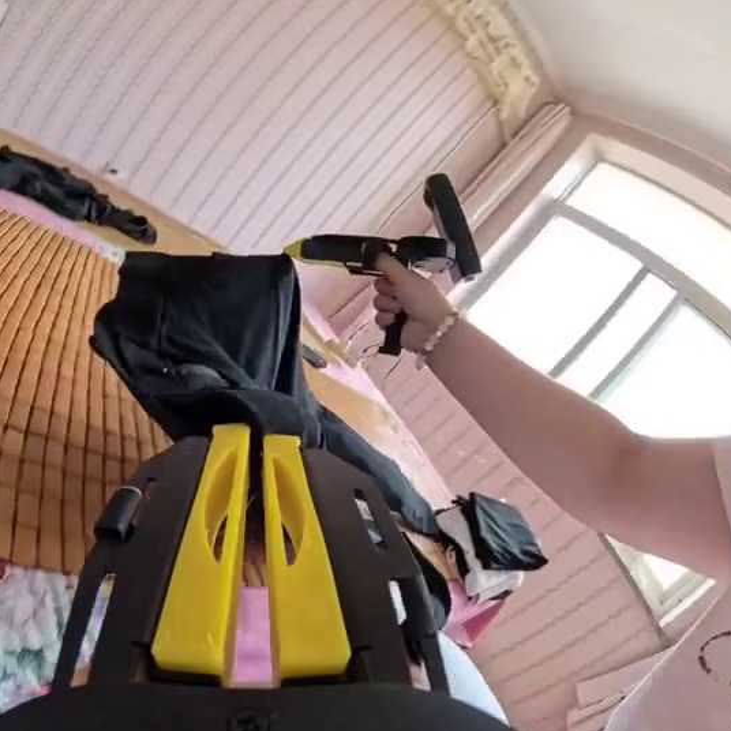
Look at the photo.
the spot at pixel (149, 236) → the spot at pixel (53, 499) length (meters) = 1.2
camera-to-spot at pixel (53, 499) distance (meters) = 0.3
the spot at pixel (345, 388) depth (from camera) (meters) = 1.6
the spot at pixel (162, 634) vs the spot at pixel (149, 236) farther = spot at pixel (149, 236)
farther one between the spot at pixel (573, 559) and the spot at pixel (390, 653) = spot at pixel (573, 559)
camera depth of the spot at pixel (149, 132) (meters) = 1.6
